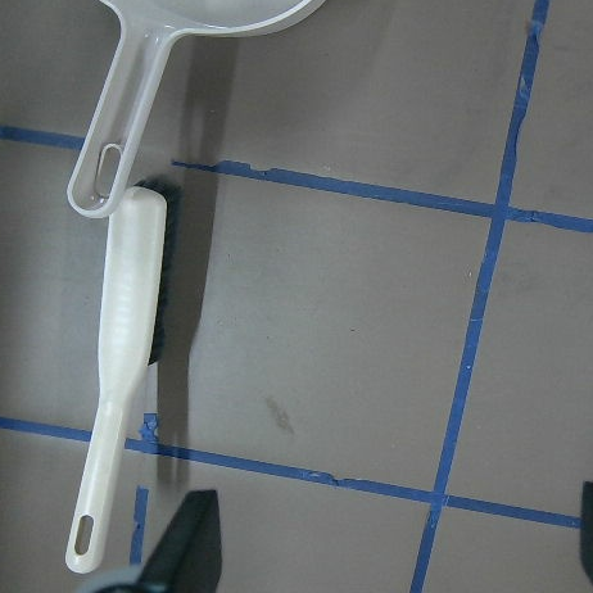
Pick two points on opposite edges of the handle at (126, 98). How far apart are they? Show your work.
Actual size ≈ 12.6 cm
Endpoints: (91, 216), (149, 24)
Size in pixels = √((149 - 91)² + (216 - 24)²) = 201 px
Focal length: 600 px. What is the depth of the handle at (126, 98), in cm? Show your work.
Distance = focal length × actual size / size in pixels = 600 × 12.6 / 201 = 37.6 cm
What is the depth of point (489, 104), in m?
0.433
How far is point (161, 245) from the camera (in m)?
0.415
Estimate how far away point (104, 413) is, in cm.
42.8
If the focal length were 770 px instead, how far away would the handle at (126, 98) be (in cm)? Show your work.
Distance = focal length × actual size / size in pixels = 770 × 12.6 / 201 = 48.3 cm
